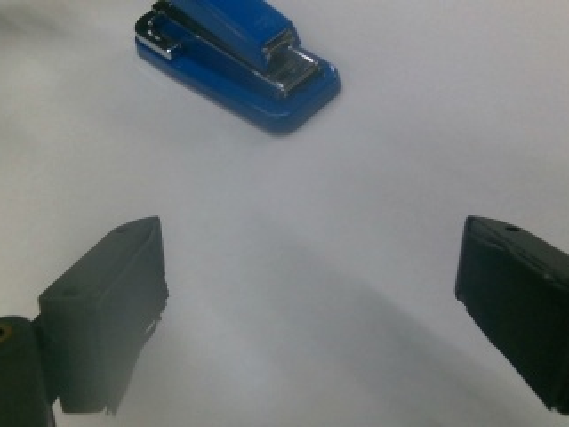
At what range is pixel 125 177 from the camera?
18.7 centimetres

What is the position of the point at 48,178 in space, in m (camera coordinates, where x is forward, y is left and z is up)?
(0.193, 0.120, 0.018)

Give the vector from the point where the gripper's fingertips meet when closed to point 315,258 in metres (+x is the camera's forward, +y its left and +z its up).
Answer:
(0.039, -0.006, -0.011)

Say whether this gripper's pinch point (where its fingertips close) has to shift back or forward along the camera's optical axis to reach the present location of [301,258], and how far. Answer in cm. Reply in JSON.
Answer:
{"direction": "forward", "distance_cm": 4.0}

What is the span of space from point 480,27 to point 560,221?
0.403 ft

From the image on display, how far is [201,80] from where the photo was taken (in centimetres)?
20.4

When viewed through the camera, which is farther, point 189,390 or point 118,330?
point 189,390

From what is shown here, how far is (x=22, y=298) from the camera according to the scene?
15.8 cm

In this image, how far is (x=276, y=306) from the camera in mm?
143

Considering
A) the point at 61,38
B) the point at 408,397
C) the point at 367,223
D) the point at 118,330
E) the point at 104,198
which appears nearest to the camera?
the point at 118,330

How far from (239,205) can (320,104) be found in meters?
0.067

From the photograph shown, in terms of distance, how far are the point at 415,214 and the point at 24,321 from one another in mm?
135

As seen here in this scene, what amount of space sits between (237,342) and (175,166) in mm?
92

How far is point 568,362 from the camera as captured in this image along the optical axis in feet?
0.223

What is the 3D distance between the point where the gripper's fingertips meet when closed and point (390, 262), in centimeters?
4.9

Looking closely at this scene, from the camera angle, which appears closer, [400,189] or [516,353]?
[516,353]

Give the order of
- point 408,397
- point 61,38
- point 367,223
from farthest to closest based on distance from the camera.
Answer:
point 61,38, point 367,223, point 408,397

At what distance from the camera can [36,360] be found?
0.184 feet

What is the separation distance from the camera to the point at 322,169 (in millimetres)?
174

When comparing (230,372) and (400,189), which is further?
(400,189)

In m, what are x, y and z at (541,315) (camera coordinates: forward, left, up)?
(0.073, -0.048, -0.019)

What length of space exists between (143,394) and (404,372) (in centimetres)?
8.9

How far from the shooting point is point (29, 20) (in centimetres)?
28.4

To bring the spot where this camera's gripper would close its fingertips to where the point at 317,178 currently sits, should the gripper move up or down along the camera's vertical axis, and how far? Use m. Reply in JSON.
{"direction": "up", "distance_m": 0.022}

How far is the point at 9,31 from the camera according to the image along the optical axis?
11.00 inches

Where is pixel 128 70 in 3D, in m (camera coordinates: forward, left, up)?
(0.233, 0.095, 0.088)

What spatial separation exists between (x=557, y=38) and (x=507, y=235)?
17.4cm
